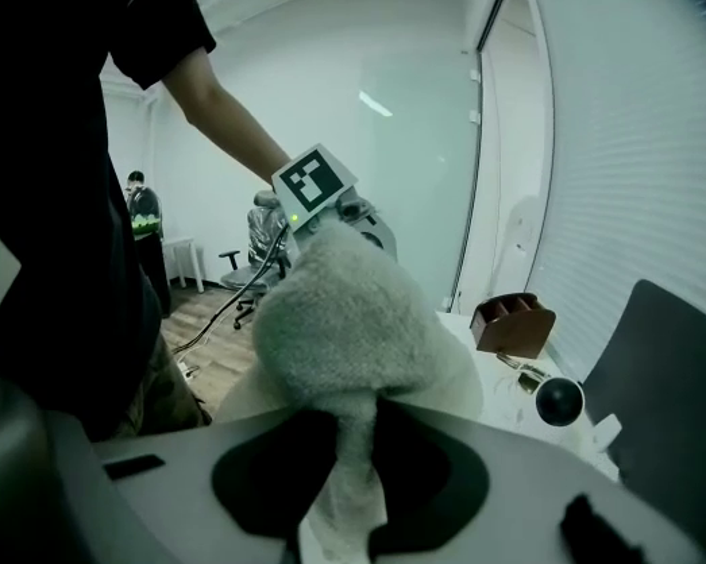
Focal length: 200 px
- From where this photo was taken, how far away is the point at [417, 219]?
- approx. 62.2 in
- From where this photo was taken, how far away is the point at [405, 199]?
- approx. 61.7 in
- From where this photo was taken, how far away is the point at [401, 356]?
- approx. 3.9 in
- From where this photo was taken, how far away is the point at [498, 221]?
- approx. 58.8 in
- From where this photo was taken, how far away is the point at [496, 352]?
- approx. 14.9 in
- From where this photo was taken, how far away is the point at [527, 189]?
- approx. 48.9 in
